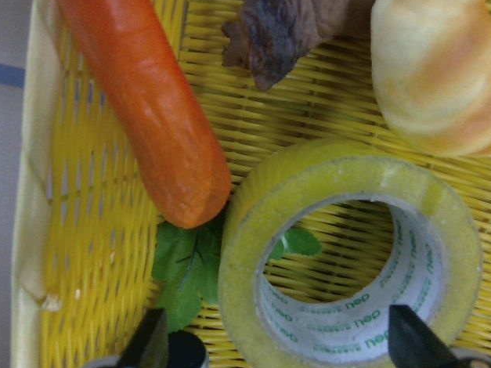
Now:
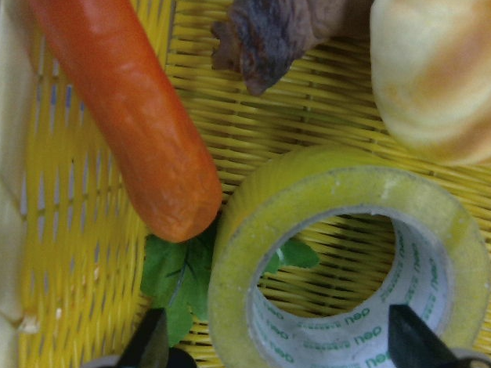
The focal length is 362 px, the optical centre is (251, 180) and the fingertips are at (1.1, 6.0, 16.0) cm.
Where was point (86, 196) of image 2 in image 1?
[104, 183]
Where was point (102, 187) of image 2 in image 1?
[118, 176]
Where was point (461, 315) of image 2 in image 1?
[455, 296]
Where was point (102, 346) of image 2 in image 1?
[115, 327]
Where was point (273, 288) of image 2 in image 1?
[278, 275]
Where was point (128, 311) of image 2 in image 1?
[140, 295]
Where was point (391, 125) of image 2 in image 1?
[389, 119]
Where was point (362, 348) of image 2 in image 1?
[361, 329]
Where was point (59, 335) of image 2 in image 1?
[78, 315]
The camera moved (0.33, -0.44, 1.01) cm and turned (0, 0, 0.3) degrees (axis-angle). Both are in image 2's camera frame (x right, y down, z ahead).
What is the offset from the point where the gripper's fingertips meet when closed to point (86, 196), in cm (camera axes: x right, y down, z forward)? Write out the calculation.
Match in image 1: (104, 183)
Lens distortion: small
With the camera's turn undone = (104, 183) rotated by (0, 0, -0.3) degrees = (104, 184)
Disparity in x = 104 - 86 = 18 px
Pixels from centre = 104 - 251 = -147 px
Depth = (focal length · move right - pixels from centre · move ahead) / disparity = (362 · 0.33 - (-147) · 1.01) / 18 = (119.46 - (-148.47)) / 18 = 267.93 / 18 = 14.9 cm
Right of the camera = (x - centre x) · depth / focal length = (86 - 251) · 14.9 / 362 = -6.8 cm
Down from the camera = (y - centre y) · depth / focal length = (196 - 180) · 14.9 / 362 = 0.7 cm
Offset = (right, down, depth) - fingertips = (-6.8, 0.7, 14.9) - (1.1, 6.0, 16.0) = (-7.9, -5.3, -1.1) cm
If I closed now, would that point be between the fingertips? no
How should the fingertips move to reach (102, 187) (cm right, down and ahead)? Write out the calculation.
Match in image 1: (118, 176)
Lens distortion: small
With the camera's turn undone = (118, 176) rotated by (0, 0, -0.3) degrees = (118, 177)
Disparity in x = 118 - 102 = 16 px
Pixels from centre = 118 - 251 = -133 px
Depth = (focal length · move right - pixels from centre · move ahead) / disparity = (362 · 0.33 - (-133) · 1.01) / 16 = (119.46 - (-134.33)) / 16 = 253.79 / 16 = 15.9 cm
Right of the camera = (x - centre x) · depth / focal length = (102 - 251) · 15.9 / 362 = -6.5 cm
Down from the camera = (y - centre y) · depth / focal length = (187 - 180) · 15.9 / 362 = 0.3 cm
Offset = (right, down, depth) - fingertips = (-6.5, 0.3, 15.9) - (1.1, 6.0, 16.0) = (-7.6, -5.7, -0.1) cm
If I closed now, would that point be between the fingertips? no
